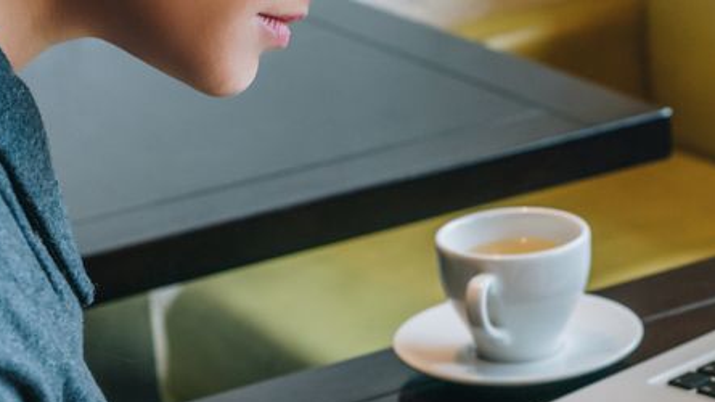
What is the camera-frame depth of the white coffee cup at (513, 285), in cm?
112.2
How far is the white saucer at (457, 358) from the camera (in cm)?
116.6
